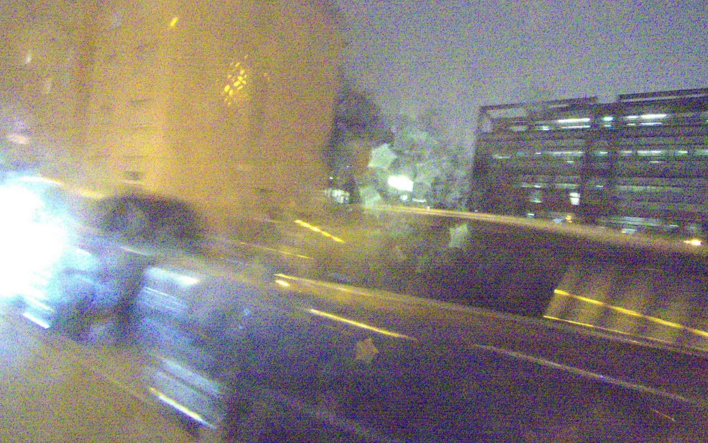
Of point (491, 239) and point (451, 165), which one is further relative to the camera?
point (451, 165)

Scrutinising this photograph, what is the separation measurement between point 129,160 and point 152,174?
286 cm

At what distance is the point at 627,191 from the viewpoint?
36.9 m

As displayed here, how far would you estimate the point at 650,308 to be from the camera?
1442 mm

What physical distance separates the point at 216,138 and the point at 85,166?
9203 millimetres

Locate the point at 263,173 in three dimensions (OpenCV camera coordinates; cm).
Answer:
(-548, -282, 2252)

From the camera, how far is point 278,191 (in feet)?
77.7

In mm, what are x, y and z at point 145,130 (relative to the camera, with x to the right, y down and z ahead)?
(-10280, -4332, 18418)

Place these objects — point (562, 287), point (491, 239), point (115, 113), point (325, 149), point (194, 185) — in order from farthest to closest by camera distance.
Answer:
point (325, 149), point (115, 113), point (194, 185), point (491, 239), point (562, 287)

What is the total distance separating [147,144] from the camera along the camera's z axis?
1829 centimetres

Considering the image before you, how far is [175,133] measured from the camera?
17.8 metres

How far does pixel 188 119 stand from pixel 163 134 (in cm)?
149

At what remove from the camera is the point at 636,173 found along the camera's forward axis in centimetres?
3654

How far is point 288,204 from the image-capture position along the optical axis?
24550 millimetres

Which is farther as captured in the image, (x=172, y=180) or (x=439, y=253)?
(x=172, y=180)

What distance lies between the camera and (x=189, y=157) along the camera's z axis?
18503 mm

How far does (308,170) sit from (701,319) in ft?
82.6

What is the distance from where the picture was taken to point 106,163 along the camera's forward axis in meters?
20.7

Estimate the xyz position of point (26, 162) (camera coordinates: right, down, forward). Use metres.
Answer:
(-9.62, -1.65, 10.90)

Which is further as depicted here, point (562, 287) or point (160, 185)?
point (160, 185)

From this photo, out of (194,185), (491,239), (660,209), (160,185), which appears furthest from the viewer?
(660,209)

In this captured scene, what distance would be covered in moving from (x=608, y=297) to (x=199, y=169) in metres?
19.9

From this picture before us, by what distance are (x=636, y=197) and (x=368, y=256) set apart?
4410cm
